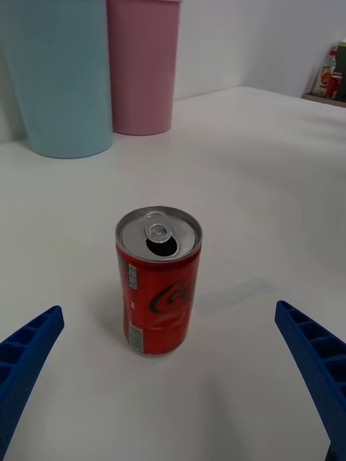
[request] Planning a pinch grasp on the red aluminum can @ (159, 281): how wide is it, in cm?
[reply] 4.6 cm
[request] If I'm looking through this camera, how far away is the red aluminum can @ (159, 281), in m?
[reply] 0.160 m
